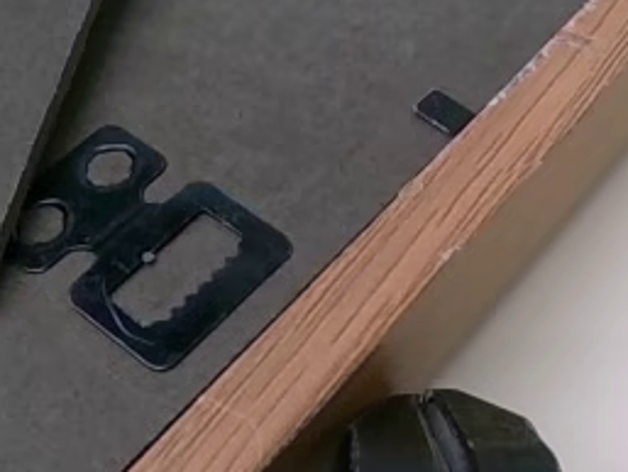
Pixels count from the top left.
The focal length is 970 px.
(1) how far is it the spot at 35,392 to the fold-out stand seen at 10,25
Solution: 49mm
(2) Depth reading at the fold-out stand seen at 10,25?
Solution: 118mm
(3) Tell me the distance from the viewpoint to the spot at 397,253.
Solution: 95mm
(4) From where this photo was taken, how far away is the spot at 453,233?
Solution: 96mm
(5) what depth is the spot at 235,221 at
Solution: 102mm
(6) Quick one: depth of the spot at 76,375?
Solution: 91mm
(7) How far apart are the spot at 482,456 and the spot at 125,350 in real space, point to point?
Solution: 36mm
